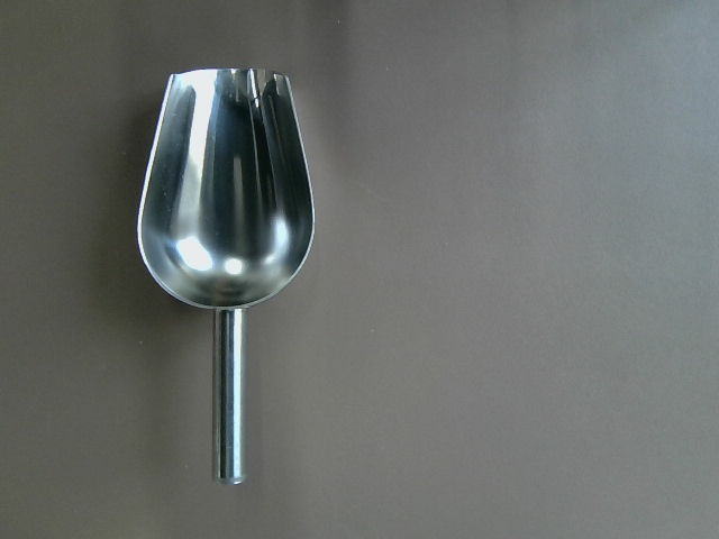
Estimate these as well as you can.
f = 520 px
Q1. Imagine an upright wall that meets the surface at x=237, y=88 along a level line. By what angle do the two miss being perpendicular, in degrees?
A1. 5°

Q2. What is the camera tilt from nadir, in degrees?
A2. 4°

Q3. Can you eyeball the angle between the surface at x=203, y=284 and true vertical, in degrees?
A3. 57°

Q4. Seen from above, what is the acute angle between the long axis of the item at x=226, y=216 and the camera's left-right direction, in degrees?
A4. 90°

